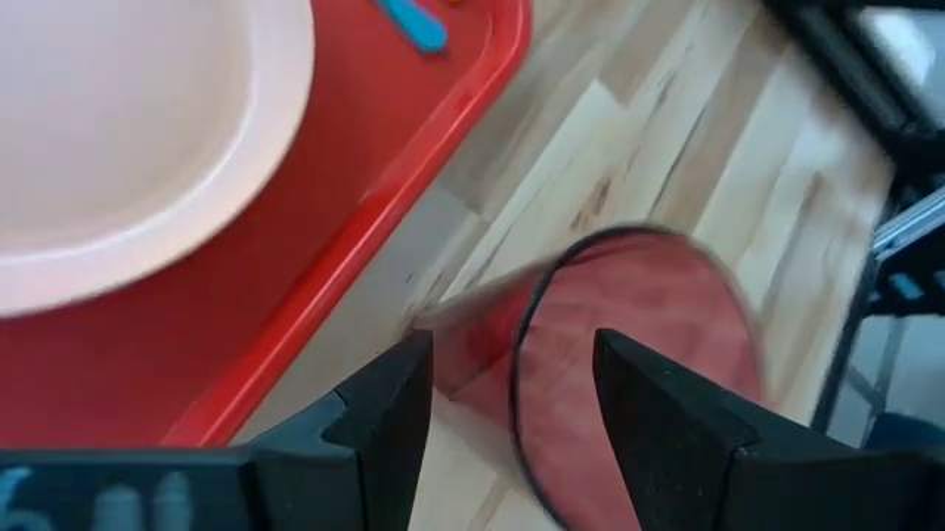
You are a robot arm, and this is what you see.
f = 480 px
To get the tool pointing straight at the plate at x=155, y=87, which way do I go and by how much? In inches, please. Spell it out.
Six inches left and two inches up
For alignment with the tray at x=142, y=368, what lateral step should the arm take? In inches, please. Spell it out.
Six inches left
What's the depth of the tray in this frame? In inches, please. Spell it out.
Eight inches
